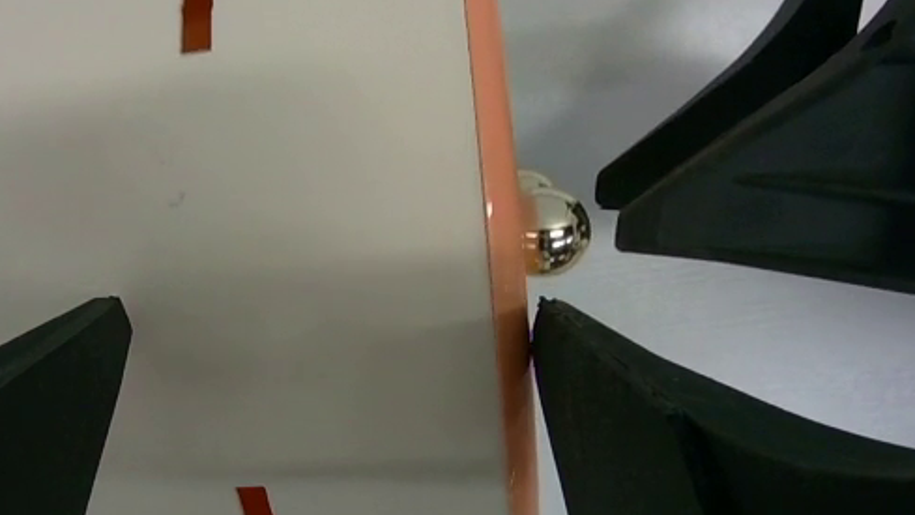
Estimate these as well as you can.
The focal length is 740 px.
Straight-line range from the fingertips to the cream drum: 36 millimeters.
